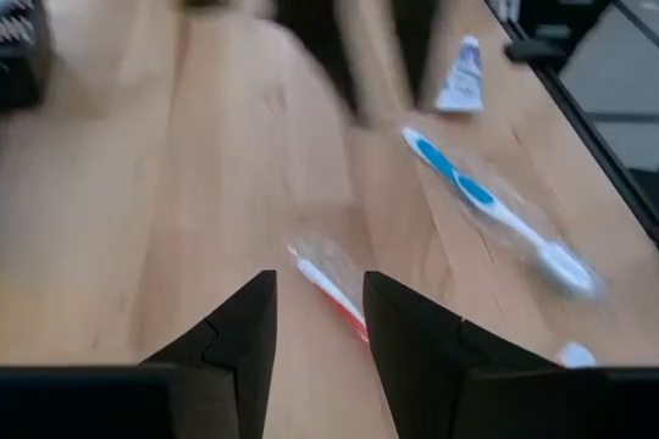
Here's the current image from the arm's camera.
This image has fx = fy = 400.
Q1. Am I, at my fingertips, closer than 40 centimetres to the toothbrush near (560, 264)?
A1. yes

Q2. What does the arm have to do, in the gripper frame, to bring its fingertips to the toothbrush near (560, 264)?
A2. 15.2 centimetres to the right, 4.6 centimetres down and 11.4 centimetres forward

